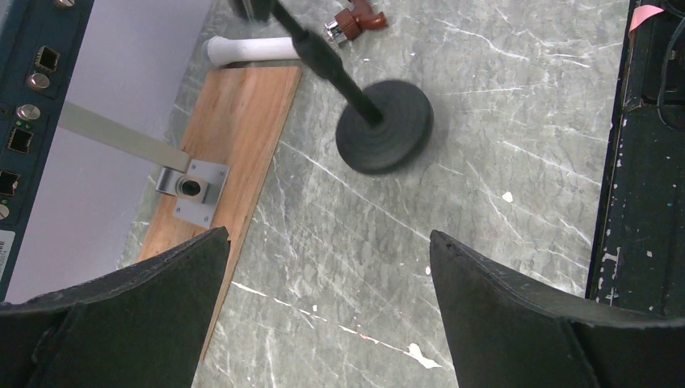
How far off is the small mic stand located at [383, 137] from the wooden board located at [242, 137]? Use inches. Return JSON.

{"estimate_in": 10.5}

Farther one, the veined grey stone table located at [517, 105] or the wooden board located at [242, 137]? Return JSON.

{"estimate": "wooden board"}

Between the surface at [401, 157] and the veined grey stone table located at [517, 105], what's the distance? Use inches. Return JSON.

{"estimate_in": 5.2}

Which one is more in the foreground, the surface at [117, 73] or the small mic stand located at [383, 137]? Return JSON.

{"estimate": "small mic stand located at [383, 137]"}

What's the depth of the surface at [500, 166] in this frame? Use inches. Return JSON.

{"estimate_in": 13.7}

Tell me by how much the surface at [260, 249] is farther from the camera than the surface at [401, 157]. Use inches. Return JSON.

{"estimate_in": 5.0}

